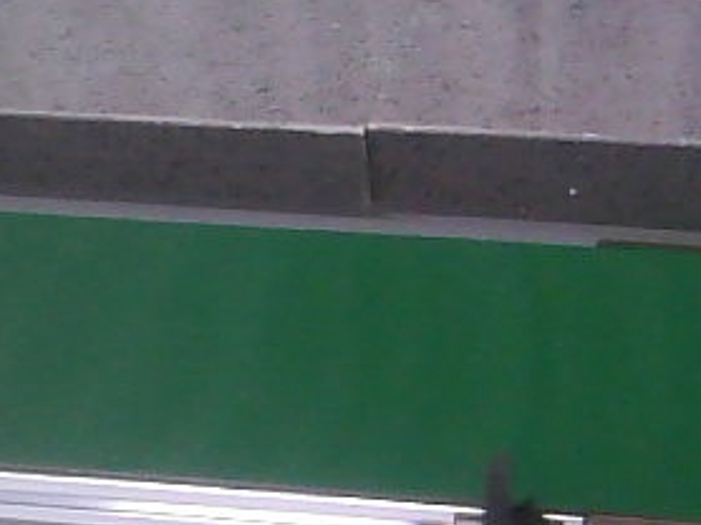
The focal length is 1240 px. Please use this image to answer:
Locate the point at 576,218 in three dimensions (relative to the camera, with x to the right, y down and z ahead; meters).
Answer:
(0.099, -0.019, 0.537)

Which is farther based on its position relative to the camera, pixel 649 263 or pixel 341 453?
pixel 649 263

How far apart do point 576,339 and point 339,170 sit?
5.87 inches

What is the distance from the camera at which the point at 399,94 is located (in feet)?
1.834

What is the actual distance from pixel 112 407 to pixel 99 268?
85mm

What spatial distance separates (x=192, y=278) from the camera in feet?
1.591

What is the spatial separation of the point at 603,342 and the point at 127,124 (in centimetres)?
23.5

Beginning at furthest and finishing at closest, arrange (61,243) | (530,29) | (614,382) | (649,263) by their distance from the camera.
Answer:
(530,29)
(61,243)
(649,263)
(614,382)

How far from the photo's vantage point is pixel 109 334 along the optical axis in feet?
1.501

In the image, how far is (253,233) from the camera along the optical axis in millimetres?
507

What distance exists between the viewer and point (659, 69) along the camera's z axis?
568 mm

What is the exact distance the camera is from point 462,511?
14.83 inches

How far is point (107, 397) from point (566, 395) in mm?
155

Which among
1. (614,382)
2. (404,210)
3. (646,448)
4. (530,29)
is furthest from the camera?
(530,29)

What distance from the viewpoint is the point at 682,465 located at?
15.10 inches

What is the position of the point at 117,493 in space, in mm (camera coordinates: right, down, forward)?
(-73, 73, 398)

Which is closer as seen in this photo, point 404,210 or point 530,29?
point 404,210

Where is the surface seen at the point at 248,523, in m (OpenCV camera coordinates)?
(-0.032, 0.082, 0.392)

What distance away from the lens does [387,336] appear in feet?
1.473

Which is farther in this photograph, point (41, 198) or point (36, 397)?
point (41, 198)

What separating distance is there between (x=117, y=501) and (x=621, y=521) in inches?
6.21

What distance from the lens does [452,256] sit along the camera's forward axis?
0.488 metres

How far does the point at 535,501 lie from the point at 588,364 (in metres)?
0.070
